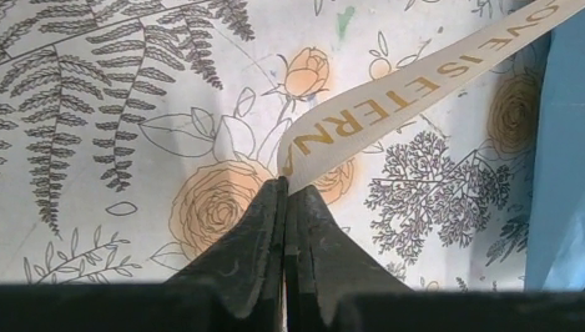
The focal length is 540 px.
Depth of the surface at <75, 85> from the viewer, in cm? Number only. 15.5
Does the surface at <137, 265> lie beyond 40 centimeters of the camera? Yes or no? no
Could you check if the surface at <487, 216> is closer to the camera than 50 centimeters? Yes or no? yes
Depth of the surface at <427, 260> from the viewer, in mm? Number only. 247
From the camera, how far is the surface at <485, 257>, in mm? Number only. 266
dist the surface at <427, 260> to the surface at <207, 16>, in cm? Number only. 14.9
